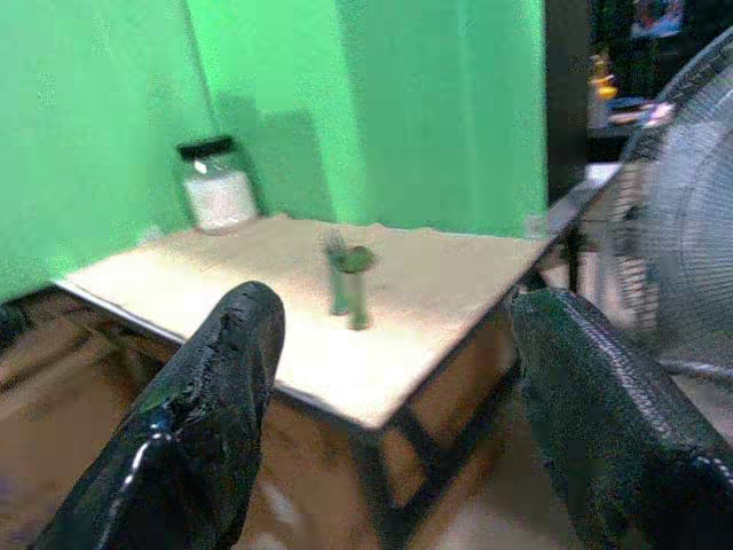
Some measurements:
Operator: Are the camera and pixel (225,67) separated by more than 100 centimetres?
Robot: No
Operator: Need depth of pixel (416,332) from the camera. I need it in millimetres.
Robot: 421 millimetres
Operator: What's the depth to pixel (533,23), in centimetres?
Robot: 45 centimetres
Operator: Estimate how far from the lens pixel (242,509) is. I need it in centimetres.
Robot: 7 centimetres
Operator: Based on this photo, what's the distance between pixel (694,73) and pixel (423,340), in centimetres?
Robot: 41 centimetres
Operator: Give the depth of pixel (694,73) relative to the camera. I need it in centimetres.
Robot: 49 centimetres
